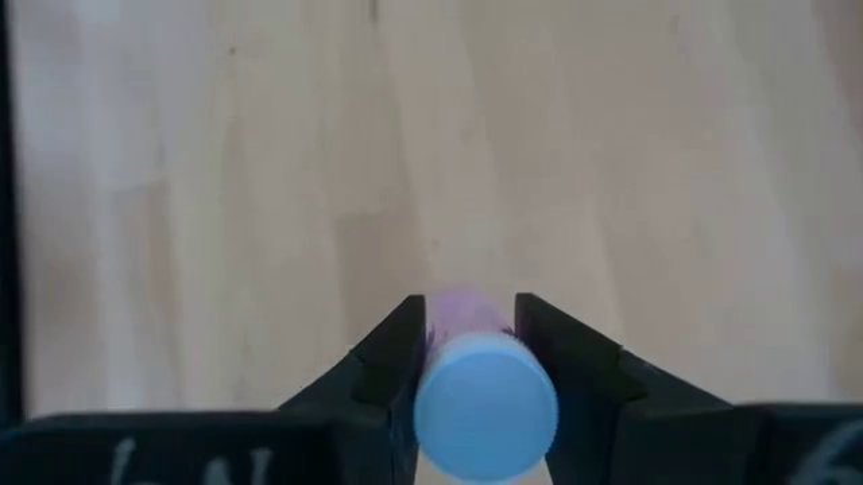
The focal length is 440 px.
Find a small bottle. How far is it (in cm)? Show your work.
Pixel: (487, 398)
Edge pixels: (421, 380), (555, 397)
Span in the image = √((555 − 421)² + (397 − 380)²) = 135 px
Physical span ≈ 2.3 cm
Depth = focal length × physical span ÷ span in the image = 440 × 2.3 ÷ 135 = 7.5 cm
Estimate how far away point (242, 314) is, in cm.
24.2
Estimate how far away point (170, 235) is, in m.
0.252
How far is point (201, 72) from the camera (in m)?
0.264
